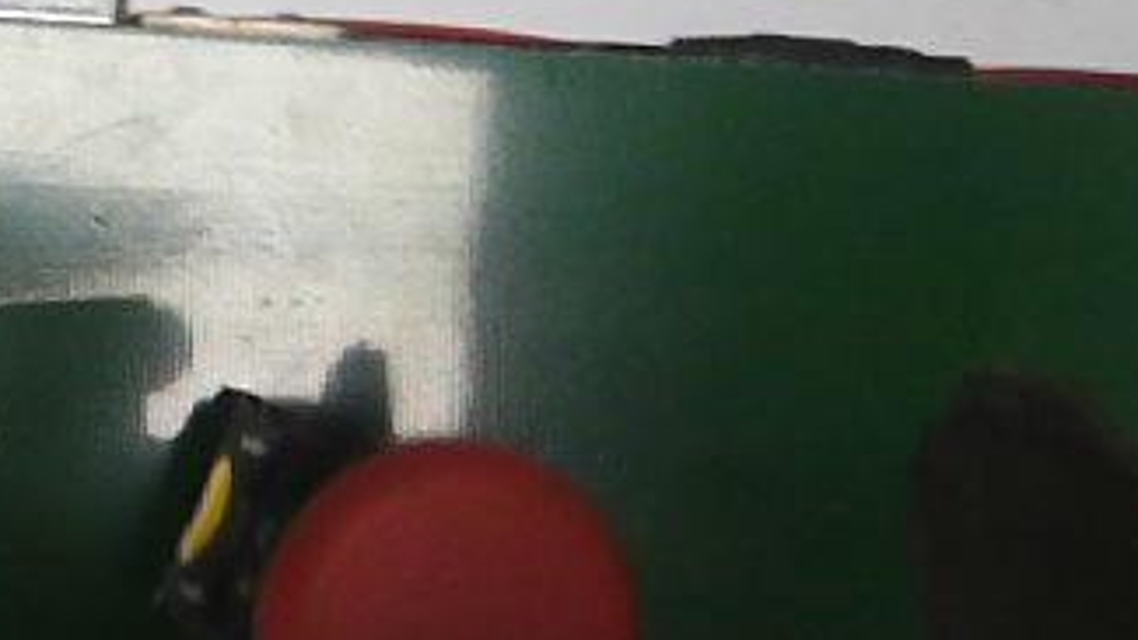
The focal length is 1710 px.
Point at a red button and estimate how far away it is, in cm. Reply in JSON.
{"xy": [442, 613], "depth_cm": 18.1}
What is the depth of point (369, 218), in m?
0.25
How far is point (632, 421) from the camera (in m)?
0.25
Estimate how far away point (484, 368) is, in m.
0.25
